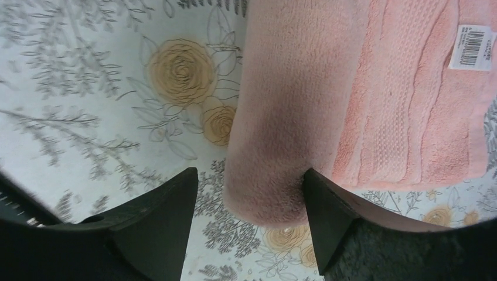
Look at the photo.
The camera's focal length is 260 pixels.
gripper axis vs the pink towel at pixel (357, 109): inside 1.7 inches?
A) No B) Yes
A
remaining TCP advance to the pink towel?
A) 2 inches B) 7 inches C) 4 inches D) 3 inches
A
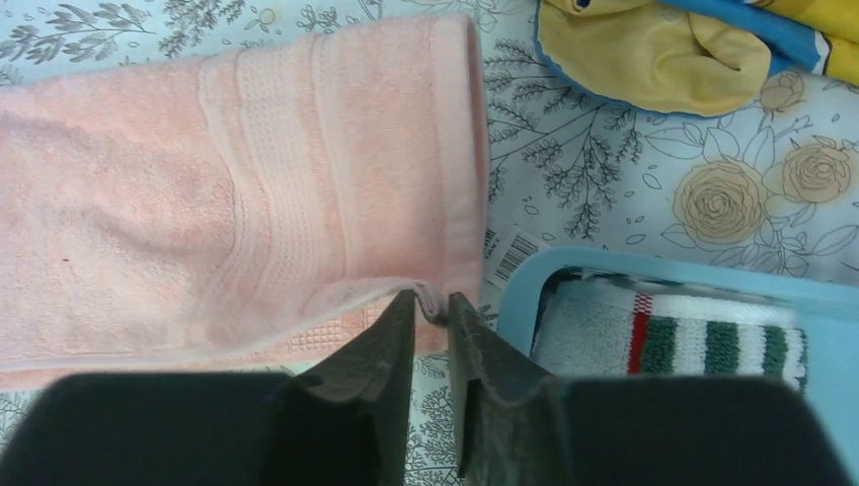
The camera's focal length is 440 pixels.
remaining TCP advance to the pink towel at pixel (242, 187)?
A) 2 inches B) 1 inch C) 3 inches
C
